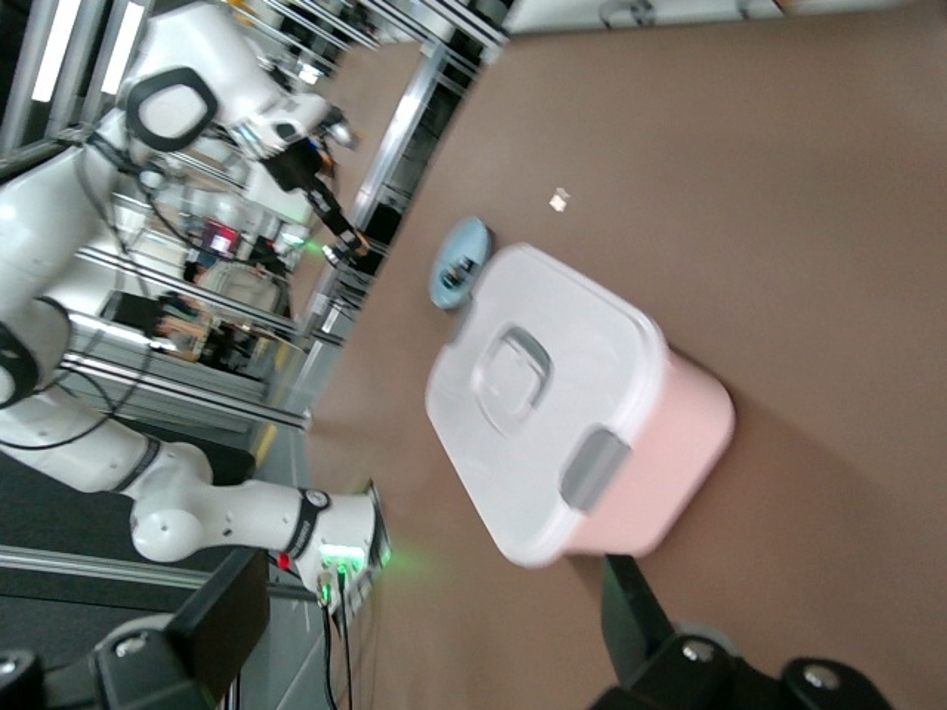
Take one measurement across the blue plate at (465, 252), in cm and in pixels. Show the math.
Actual span: about 18.1 cm
Edges: (439, 307), (479, 221)
Apparent span = sqrt((479 - 439)^2 + (307 - 221)^2) = 95 px
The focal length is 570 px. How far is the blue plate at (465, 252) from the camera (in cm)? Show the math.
Depth = focal length * actual span / apparent span = 570 * 18.1 / 95 = 108.6 cm
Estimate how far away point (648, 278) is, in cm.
68.0
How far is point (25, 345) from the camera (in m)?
0.66
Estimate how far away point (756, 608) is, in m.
0.45
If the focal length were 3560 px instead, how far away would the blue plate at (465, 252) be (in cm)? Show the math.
Depth = focal length * actual span / apparent span = 3560 * 18.1 / 95 = 678.3 cm
